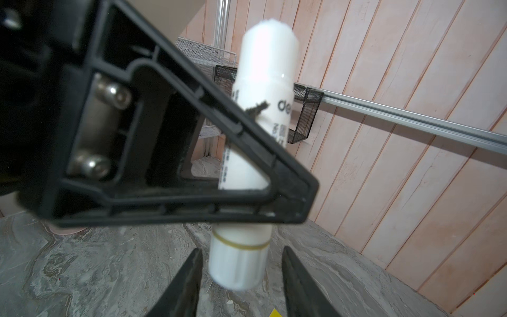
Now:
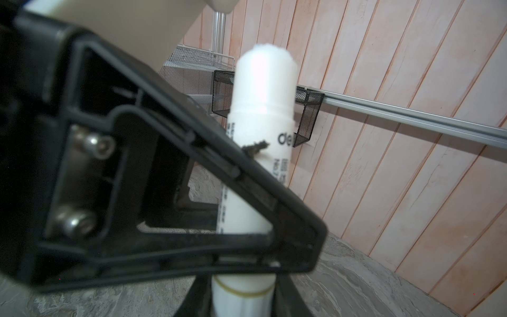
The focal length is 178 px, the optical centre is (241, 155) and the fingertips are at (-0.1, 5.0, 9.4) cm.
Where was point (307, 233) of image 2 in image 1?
[301, 187]
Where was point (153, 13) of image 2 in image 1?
out of view
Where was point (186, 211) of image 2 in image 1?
[189, 181]
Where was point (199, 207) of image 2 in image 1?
[201, 179]
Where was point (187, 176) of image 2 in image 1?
[190, 150]
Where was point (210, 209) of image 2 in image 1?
[211, 180]
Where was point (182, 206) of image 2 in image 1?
[185, 177]
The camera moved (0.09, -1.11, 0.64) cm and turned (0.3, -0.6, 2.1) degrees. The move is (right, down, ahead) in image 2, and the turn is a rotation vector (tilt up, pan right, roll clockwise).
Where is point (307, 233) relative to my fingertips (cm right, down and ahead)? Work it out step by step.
Same point in image 1: (301, 187)
Lens distortion: small
Corrected for the turn = (301, 187) rotated by (-0.3, 0.6, -2.1) degrees = (304, 186)
Disparity in y = 186 - 233 = -47 px
Pixels from centre = 186 - 155 = 31 px
Depth = (focal length · move down - pixels from centre · move ahead) / disparity = (178 · (-1.11) - 31 · 0.64) / (-47) = (-197.58 - 19.84) / (-47) = -217.42 / (-47) = 4.6 cm
Right of the camera ≈ 1.8 cm
Down from the camera ≈ 1.9 cm
From the fingertips = (right, down, depth) - fingertips = (1.8, 1.9, 4.6) - (-0.1, 5.0, 9.4) = (1.9, -3.1, -4.8) cm
If I closed now, would that point be between the fingertips? no
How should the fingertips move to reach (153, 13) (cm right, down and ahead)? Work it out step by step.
Same point in image 1: out of view, so can't triangulate
Depth ≈ 7.5 cm
Right of the camera ≈ -3.7 cm
Down from the camera ≈ -5.6 cm
From the fingertips = (right, down, depth) - fingertips = (-3.7, -5.6, 7.5) - (-0.1, 5.0, 9.4) = (-3.6, -10.6, -1.9) cm
If I closed now, would that point be between the fingertips? no
